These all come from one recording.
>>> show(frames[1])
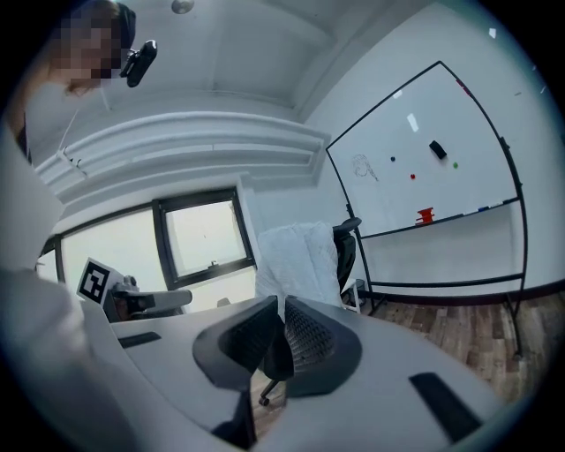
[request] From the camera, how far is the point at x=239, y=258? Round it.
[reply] 1.5 m, roughly.
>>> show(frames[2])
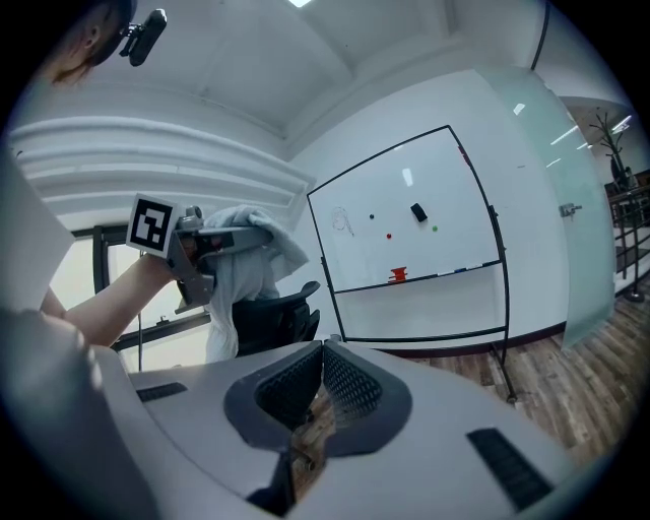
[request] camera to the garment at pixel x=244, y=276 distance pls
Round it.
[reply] The garment at pixel x=244, y=276 sits about 0.2 m away.
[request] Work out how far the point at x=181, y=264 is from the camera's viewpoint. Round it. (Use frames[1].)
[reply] I'd estimate 1.2 m.
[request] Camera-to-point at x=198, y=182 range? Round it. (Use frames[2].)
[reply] I'd estimate 1.0 m.
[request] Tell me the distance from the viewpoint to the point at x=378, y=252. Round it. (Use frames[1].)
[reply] The point at x=378, y=252 sits about 1.2 m away.
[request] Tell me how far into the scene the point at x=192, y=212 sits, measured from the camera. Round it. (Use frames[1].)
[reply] Somewhere near 1.3 m.
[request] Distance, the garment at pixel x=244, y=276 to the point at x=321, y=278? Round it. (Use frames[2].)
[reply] Around 1.5 m, point to point.
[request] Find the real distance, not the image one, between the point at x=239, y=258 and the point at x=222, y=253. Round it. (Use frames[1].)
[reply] Roughly 0.2 m.
